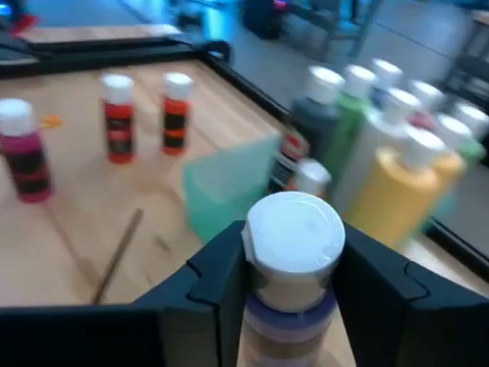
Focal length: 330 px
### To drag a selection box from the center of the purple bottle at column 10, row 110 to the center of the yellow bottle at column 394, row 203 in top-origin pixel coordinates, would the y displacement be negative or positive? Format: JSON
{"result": "positive"}

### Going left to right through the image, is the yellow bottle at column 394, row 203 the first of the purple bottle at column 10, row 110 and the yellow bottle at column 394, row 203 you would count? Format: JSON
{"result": "no"}

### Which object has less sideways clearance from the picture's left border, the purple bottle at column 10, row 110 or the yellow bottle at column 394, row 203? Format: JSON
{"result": "the purple bottle"}

